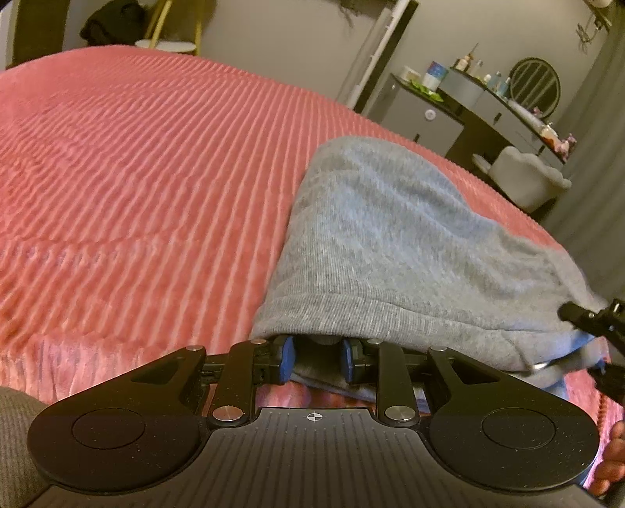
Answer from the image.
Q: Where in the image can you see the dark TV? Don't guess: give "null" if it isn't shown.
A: null
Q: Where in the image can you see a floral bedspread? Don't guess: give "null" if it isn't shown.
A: null
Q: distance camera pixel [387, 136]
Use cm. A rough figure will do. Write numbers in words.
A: Fifty-one centimetres.
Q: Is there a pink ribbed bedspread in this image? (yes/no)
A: Yes.
